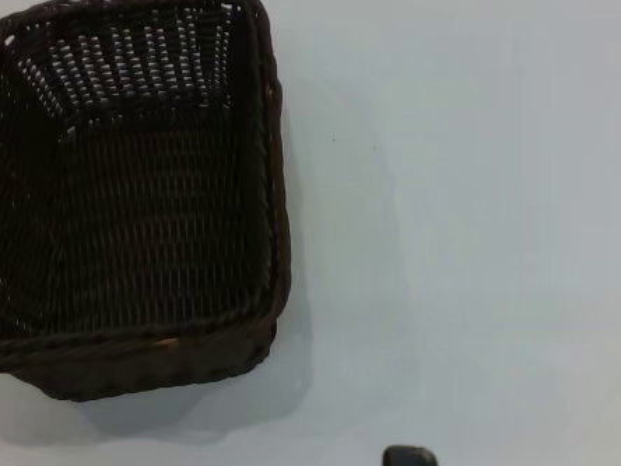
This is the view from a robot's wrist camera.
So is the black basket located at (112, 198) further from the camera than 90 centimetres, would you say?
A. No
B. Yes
A. No
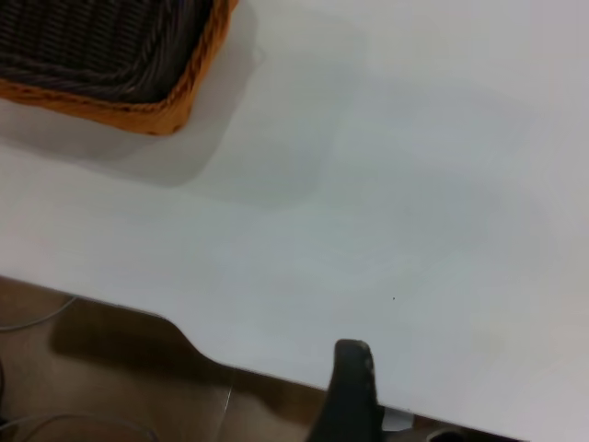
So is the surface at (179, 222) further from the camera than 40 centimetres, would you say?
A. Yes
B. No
A. Yes
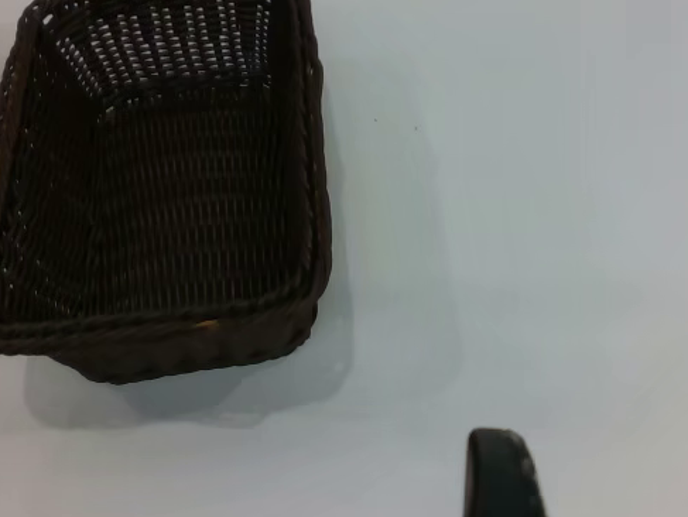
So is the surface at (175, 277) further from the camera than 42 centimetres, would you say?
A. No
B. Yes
B. Yes
